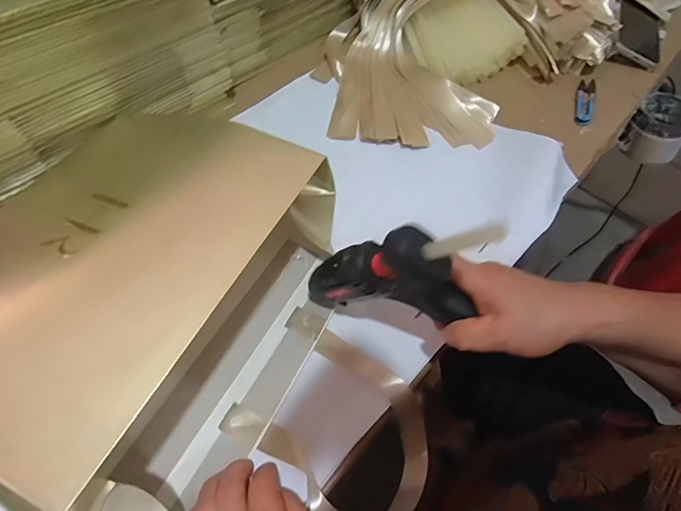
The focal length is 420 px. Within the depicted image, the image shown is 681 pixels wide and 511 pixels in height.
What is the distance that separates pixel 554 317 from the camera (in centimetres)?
29.4

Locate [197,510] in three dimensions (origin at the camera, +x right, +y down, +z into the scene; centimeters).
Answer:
(-10.4, 18.7, 31.6)

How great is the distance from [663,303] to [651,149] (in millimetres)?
413

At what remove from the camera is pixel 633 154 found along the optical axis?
62.4 cm

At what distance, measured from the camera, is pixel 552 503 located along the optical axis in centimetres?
27.8

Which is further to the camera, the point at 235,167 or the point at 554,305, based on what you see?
the point at 235,167

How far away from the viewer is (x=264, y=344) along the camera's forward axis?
0.417 metres

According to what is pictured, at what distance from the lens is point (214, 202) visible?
0.611 m

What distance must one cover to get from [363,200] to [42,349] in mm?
417

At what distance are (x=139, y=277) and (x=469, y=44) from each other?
57.0 cm

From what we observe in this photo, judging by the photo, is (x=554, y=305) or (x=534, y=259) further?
(x=534, y=259)

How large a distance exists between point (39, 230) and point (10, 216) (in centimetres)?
3.0

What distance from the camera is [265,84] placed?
742mm

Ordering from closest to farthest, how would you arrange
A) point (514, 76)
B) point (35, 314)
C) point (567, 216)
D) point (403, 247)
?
1. point (403, 247)
2. point (35, 314)
3. point (514, 76)
4. point (567, 216)

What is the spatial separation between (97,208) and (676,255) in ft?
3.397

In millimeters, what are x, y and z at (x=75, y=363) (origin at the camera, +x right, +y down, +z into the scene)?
(-310, 126, 517)

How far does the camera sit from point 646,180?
1.214 meters

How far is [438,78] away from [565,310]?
15.94 inches

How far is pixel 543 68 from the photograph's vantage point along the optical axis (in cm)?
61.7

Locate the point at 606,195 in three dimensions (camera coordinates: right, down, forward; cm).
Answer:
(87.8, -19.7, 133.1)

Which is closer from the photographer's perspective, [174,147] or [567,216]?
[174,147]

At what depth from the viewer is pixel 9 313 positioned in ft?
1.615

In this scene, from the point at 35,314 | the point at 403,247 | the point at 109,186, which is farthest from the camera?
the point at 109,186
